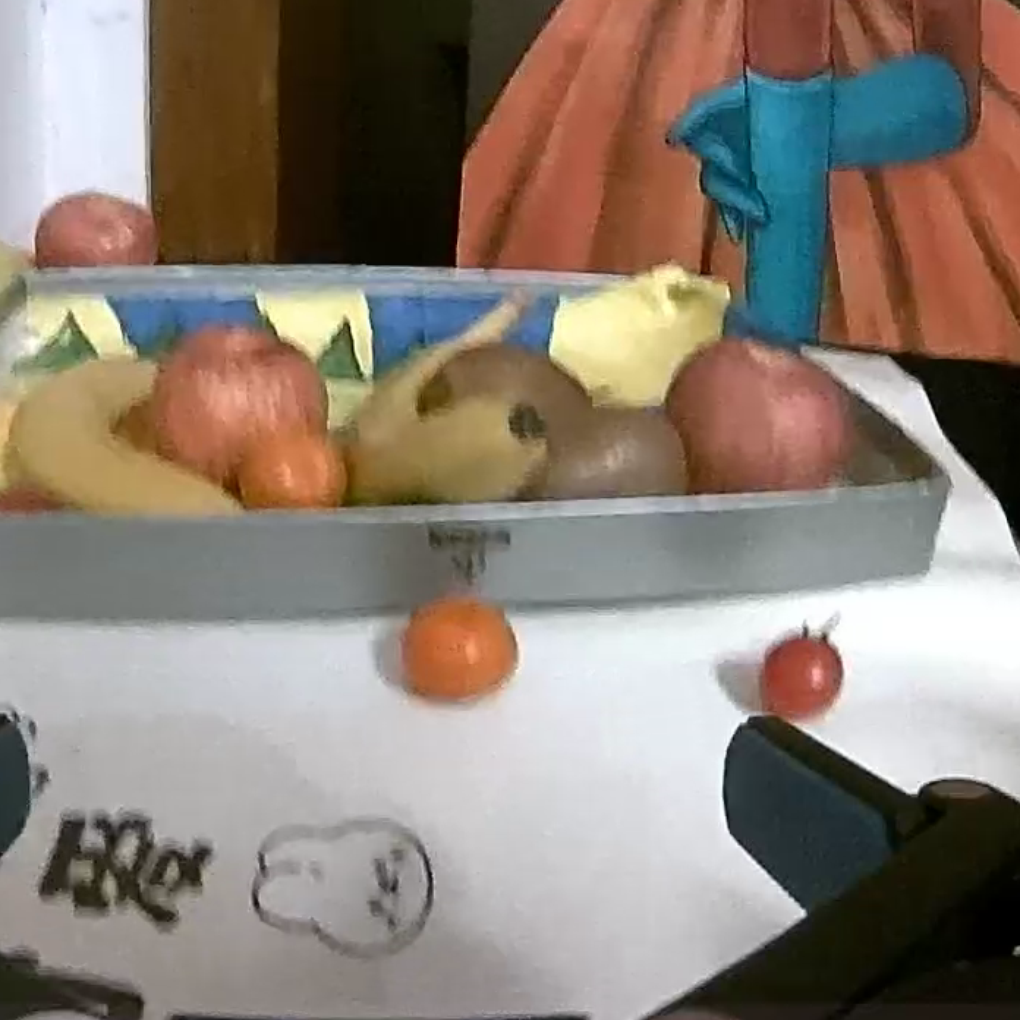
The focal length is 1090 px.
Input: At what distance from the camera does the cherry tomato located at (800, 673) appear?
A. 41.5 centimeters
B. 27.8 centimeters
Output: B. 27.8 centimeters
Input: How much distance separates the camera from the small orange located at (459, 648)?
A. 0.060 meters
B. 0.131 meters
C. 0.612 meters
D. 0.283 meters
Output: D. 0.283 meters
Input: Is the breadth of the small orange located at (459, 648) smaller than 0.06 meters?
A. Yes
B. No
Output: A. Yes
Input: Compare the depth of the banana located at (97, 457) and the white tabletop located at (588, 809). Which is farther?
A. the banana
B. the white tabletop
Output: A. the banana
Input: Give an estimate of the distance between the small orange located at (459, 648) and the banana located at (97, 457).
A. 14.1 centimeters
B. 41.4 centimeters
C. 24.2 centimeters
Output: A. 14.1 centimeters
